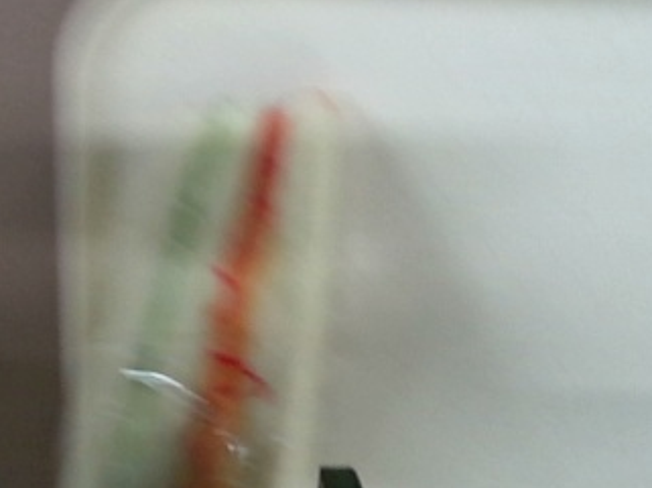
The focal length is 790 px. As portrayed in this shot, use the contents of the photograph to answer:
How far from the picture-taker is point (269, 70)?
233 millimetres

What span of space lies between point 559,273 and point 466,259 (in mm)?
26

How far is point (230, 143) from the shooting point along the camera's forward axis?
0.240 meters

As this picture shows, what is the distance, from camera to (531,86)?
0.225 metres

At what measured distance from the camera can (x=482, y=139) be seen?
0.230 m

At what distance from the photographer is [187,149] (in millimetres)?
241

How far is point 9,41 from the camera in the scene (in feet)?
0.795

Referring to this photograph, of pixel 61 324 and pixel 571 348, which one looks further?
pixel 61 324

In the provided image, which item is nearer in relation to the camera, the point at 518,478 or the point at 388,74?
the point at 388,74

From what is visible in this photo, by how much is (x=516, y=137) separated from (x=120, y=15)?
0.402ft

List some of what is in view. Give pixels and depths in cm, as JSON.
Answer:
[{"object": "tray", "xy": [614, 242], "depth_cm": 23.3}, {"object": "sandwich", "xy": [208, 405], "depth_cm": 21.5}]

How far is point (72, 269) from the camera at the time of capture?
10.18 inches

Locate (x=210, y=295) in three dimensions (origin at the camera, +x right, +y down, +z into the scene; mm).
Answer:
(-35, 16, 237)

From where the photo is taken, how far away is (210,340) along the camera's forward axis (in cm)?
22.8

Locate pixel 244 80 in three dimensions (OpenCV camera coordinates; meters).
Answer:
(-0.025, -0.049, 0.234)

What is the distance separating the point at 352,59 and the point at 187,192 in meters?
0.064

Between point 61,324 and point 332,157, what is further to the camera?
point 61,324

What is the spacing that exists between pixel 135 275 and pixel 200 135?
0.052 meters
